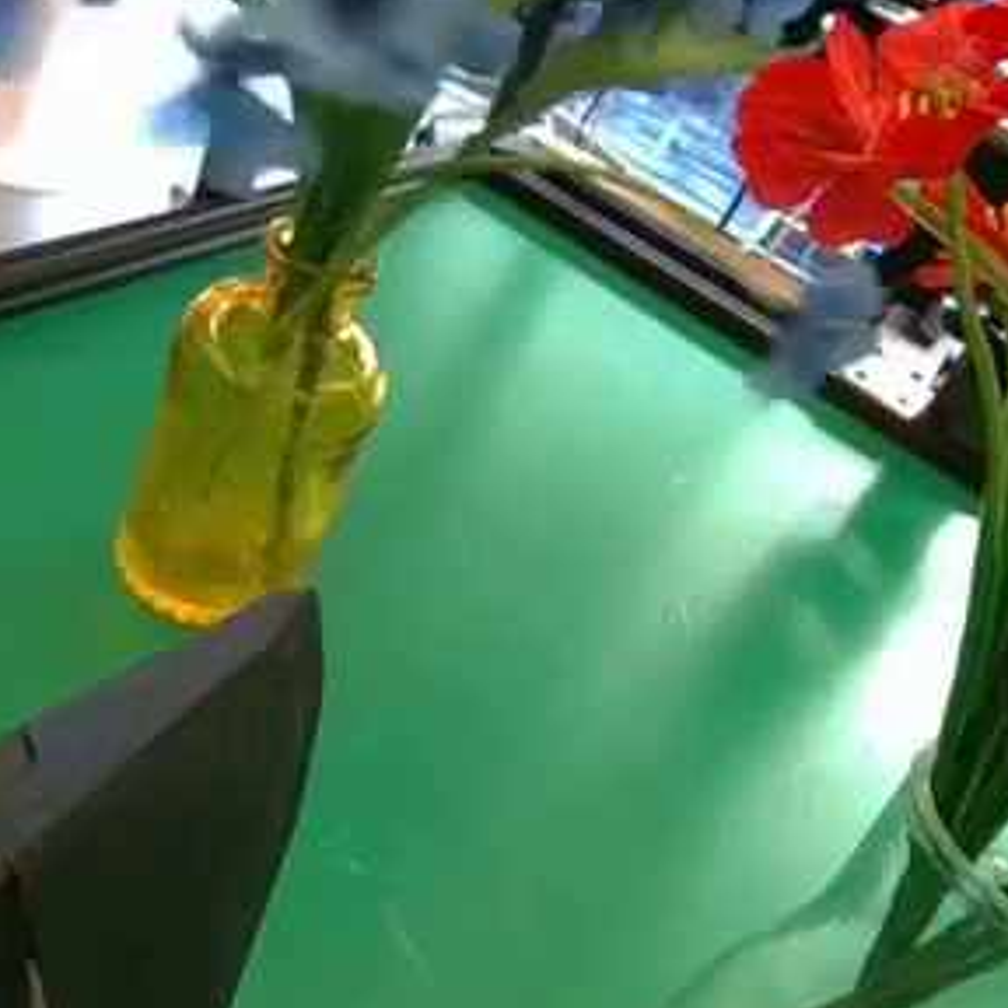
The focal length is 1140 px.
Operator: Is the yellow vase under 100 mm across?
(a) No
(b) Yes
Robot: b
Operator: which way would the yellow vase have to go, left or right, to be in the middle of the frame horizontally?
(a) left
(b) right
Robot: b
